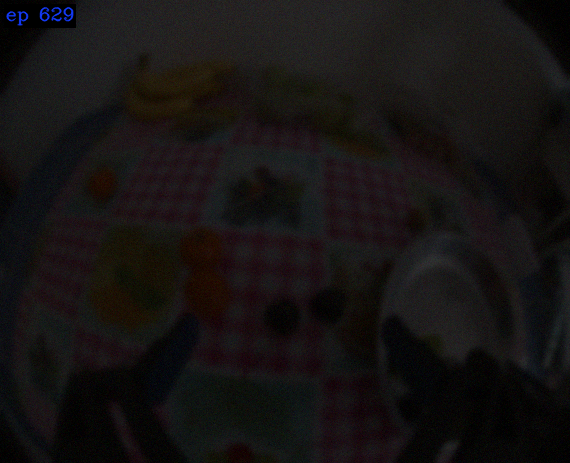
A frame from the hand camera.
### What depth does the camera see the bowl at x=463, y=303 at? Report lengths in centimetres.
19.8

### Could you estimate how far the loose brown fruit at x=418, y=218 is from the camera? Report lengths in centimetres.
22.1

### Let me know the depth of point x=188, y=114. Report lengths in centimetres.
29.6

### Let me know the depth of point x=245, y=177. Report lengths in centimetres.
23.7

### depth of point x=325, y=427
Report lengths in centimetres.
13.4

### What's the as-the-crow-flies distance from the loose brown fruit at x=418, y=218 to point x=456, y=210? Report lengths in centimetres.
12.3

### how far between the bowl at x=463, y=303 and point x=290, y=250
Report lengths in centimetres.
22.0

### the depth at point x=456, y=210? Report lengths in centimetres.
26.5

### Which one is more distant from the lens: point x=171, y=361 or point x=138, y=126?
point x=138, y=126

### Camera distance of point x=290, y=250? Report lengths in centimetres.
20.2

